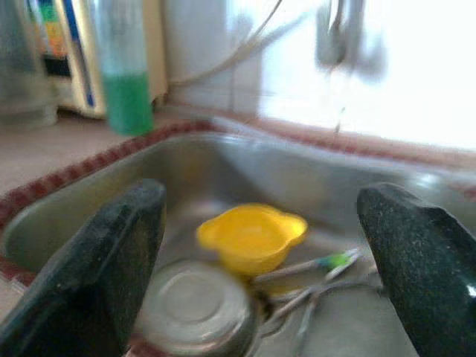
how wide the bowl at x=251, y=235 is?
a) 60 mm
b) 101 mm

b

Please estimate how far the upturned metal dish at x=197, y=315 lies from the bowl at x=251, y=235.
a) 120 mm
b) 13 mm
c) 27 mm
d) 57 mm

a

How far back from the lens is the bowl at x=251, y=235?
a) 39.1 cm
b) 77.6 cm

a

